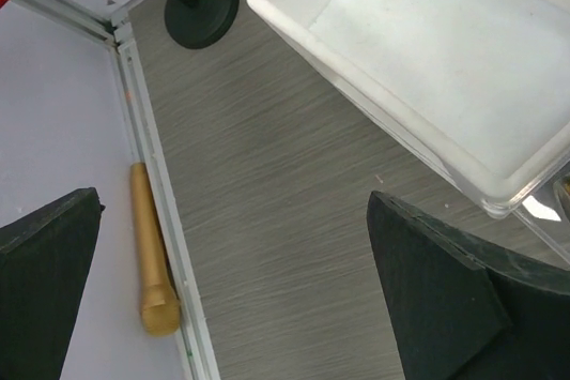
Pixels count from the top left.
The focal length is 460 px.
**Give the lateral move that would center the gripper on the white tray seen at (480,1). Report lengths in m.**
Right: 0.139 meters

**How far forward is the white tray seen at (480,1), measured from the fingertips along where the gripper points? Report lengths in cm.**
14.2 centimeters

